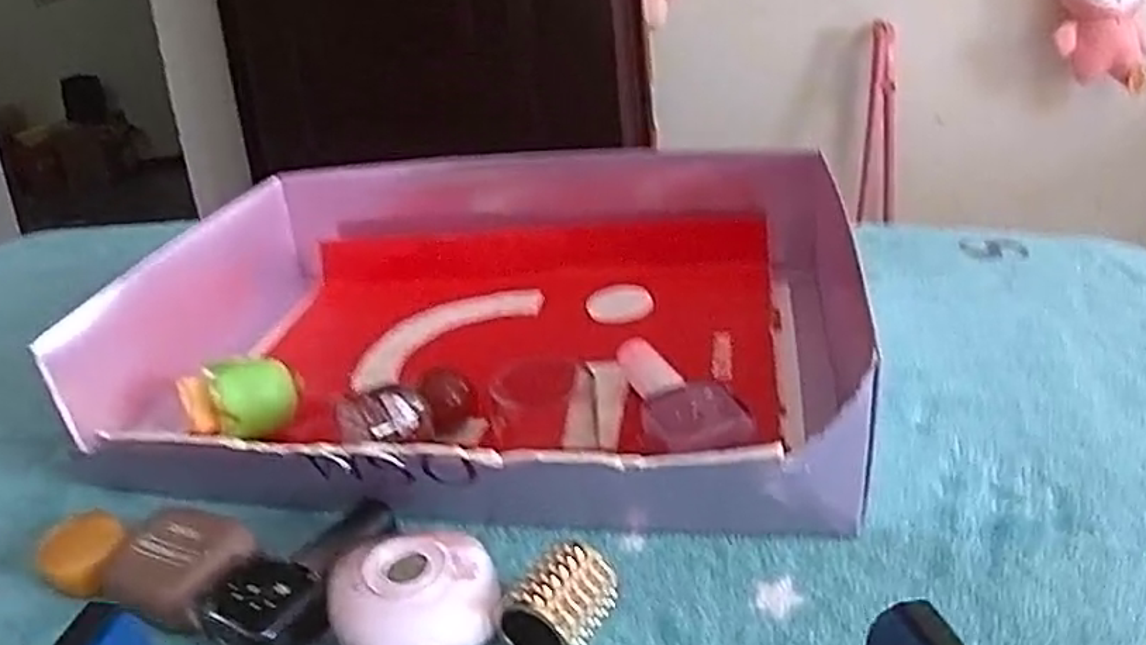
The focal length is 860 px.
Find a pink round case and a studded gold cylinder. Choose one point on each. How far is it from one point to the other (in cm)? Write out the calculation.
Pink round case: pixel (416, 597), depth ≈ 23.4 cm
Studded gold cylinder: pixel (563, 600), depth ≈ 22.9 cm
Difference in the image plane ≈ 4.1 cm
Depth difference = 23.4 - 22.9 = 0.5 cm
Straight-line distance = √(difference in the image plane² + depth difference²) = √(4.1² + 0.5²) = 4.1 cm
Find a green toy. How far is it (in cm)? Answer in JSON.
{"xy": [247, 393], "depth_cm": 33.4}
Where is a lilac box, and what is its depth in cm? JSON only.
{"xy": [166, 309], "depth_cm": 39.5}
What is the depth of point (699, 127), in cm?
134.2
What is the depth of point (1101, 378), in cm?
31.2
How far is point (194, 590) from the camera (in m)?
0.257
